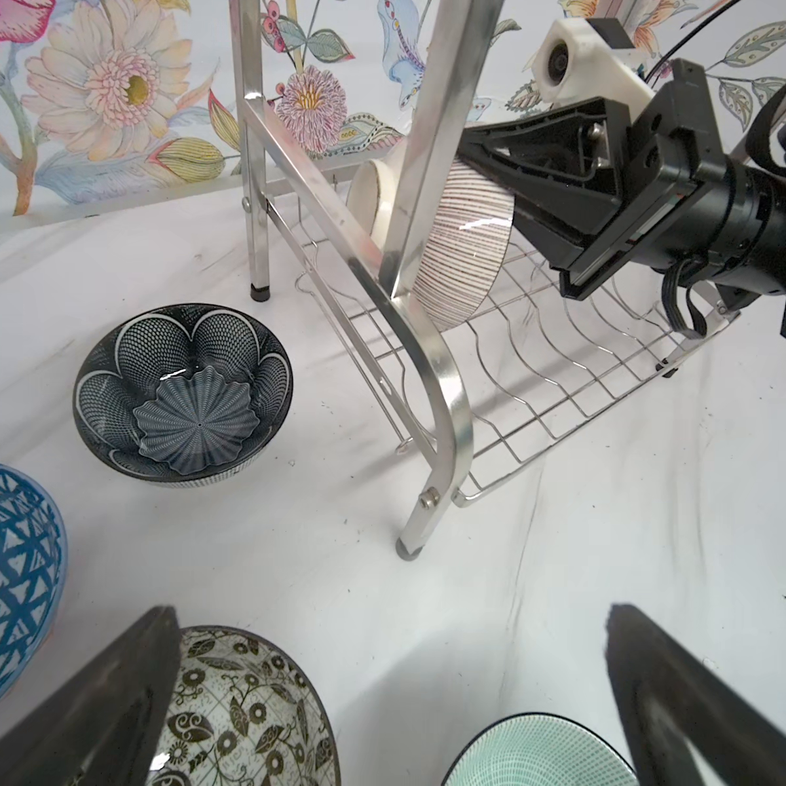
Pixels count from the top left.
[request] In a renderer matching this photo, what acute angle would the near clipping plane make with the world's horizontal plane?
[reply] 35°
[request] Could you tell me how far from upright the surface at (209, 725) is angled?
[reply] 69°
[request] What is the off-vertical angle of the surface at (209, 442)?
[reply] 80°
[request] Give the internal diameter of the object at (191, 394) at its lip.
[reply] 10 cm
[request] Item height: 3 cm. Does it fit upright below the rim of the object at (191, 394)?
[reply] yes
